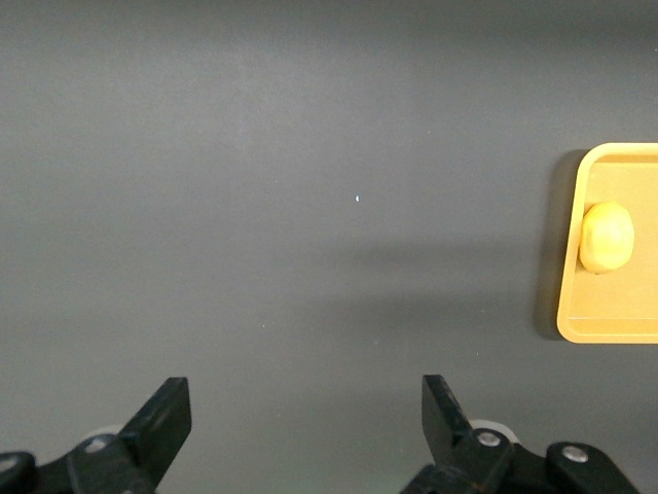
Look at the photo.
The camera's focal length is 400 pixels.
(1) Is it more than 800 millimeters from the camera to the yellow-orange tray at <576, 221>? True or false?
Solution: false
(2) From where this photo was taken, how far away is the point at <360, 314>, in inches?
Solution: Approximately 21.8 inches.
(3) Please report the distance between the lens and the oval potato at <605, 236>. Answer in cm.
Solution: 48.2 centimeters, roughly.
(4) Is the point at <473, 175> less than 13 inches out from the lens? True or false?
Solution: false
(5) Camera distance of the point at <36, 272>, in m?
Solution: 0.540 meters from the camera.
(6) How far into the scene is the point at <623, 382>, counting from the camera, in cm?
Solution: I'd estimate 57.9 centimeters.
